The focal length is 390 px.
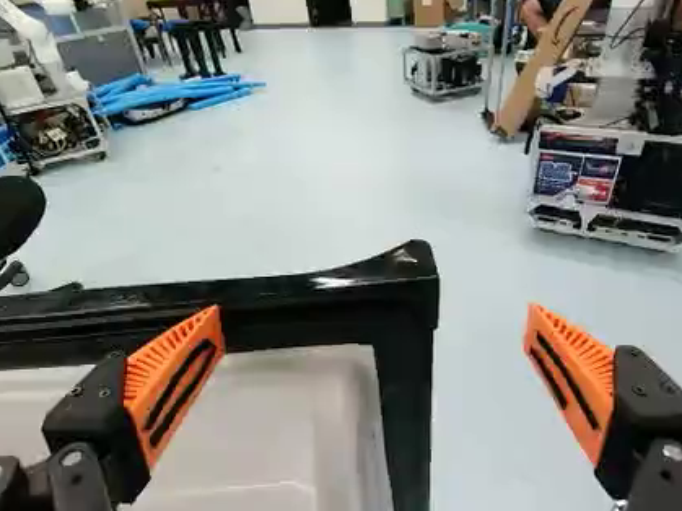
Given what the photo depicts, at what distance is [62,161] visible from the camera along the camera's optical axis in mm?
2758

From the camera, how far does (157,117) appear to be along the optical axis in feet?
10.969

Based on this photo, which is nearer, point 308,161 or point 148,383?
point 148,383

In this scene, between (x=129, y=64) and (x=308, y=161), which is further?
(x=129, y=64)

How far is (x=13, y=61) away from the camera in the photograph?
8.312ft

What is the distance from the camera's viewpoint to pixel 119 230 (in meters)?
1.892

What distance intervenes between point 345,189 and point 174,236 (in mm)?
813

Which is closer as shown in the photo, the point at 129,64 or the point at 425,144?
the point at 425,144

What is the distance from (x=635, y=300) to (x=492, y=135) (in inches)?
57.44

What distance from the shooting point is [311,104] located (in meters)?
3.231

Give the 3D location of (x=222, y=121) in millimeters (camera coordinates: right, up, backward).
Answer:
(-935, 1067, -3111)

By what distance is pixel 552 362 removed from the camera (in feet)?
0.499

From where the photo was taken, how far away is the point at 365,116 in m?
2.857

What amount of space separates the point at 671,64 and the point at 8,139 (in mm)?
3577

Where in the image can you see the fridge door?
(410, 314)

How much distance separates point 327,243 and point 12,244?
97.3cm

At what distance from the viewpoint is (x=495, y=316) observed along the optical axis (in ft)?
3.879

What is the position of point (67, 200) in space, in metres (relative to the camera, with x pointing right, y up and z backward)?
(-1.485, 0.302, -2.230)
